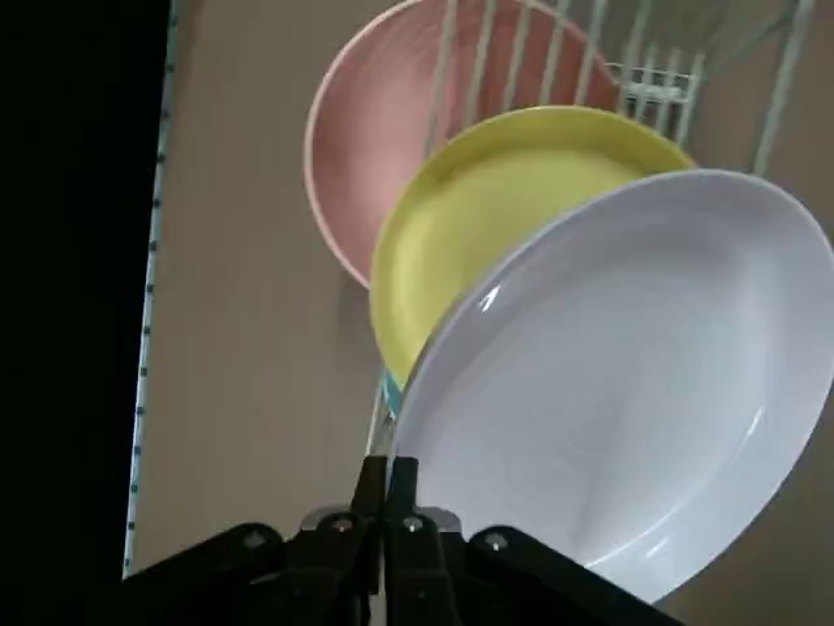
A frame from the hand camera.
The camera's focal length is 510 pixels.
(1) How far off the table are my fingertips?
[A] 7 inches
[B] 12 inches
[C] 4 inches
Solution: [B]
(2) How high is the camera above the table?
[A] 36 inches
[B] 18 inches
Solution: [B]
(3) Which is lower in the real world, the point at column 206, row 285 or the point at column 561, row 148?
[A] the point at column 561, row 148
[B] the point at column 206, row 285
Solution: [B]
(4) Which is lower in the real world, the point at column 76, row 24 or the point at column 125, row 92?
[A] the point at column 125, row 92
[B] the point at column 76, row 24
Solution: [A]
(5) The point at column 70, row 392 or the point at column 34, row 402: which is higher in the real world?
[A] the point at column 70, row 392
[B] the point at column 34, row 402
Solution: [B]
